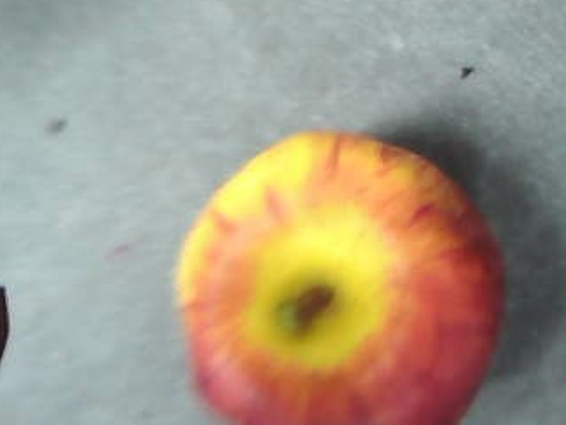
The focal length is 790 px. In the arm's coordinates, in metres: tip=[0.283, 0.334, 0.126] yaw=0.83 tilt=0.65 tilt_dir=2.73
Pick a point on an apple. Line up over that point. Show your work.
Apple: at (337, 302)
Where the gripper would land: (341, 303)
Error right in the picture ~ -0.001 m
Error up in the picture ~ 0.000 m
Picture right, in the arm's axes = (cos(yaw), sin(yaw)) = (cos(0.83), sin(0.83)) = (0.675, 0.738)
Picture up, in the arm's axes = (-sin(yaw), cos(yaw)) = (-0.738, 0.675)
Move = error right * picture right + error up * picture up = -0.001 * (0.675, 0.738) + 0.000 * (-0.738, 0.675) = (-0.001, -0.001) m
New position = tip + move = (0.283, 0.334) + (-0.001, -0.001) = (0.282, 0.333) m
Length of the move = sqrt((-0.001)**2 + (-0.001)**2) = 0.001 m
Lined up before moving (within 0.02 m)? 0.001 < 0.02, so yes
